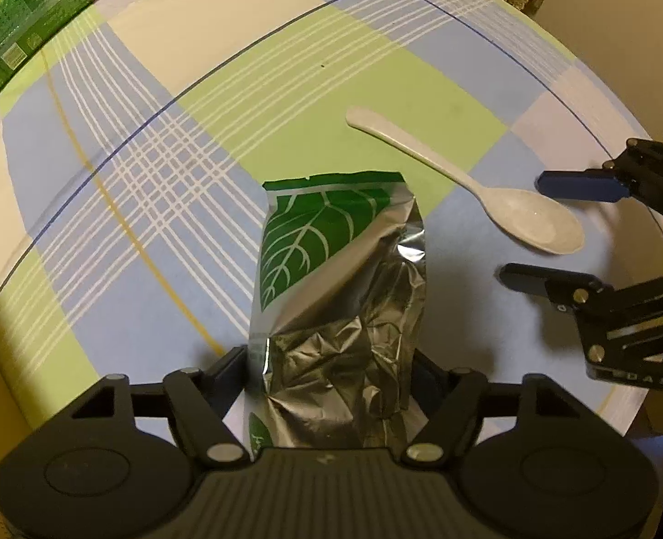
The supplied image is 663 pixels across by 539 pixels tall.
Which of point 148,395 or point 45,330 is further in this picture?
point 45,330

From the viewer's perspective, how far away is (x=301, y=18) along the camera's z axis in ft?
0.673

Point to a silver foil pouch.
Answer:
(332,274)

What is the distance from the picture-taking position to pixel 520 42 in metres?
0.204

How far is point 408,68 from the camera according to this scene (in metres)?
0.193

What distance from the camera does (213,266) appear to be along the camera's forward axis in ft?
0.561

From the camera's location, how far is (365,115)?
0.601 feet

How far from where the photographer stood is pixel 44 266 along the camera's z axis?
17.4cm

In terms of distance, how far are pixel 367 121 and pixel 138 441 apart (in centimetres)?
18.4

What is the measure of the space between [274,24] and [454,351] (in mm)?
249

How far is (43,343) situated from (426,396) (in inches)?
9.03

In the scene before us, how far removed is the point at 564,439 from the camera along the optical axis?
0.056 meters

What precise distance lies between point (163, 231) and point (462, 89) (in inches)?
8.04

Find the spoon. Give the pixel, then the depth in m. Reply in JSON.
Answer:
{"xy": [469, 187], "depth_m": 0.179}

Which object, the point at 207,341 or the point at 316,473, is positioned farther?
the point at 207,341

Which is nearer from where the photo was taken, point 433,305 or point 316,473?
point 316,473

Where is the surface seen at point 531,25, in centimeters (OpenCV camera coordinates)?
(18.1, -22.7, 21.4)

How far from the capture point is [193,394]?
0.085 metres

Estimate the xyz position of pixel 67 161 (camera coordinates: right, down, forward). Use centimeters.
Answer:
(-19.4, -8.3, 18.9)
